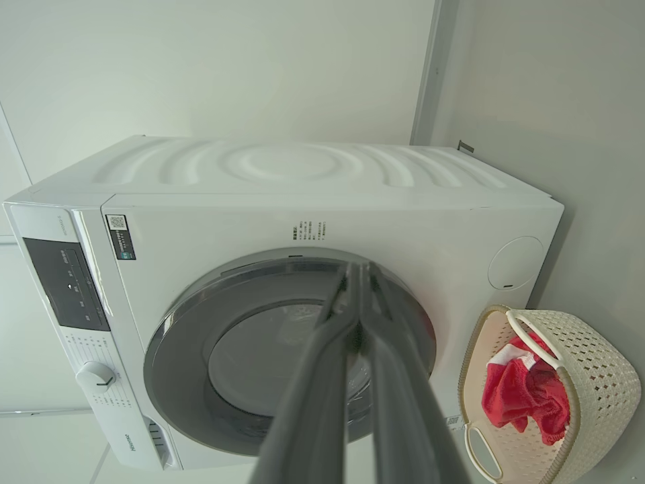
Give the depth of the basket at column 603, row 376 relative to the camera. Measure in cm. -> Approximately 33.7 cm
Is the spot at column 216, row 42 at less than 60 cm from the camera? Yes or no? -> No
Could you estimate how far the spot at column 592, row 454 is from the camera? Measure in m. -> Approximately 0.364 m
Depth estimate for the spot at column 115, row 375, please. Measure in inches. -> Approximately 18.1 in
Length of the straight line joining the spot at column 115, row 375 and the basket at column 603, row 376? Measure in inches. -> Approximately 23.6 in
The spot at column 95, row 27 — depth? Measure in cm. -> Approximately 73.7 cm
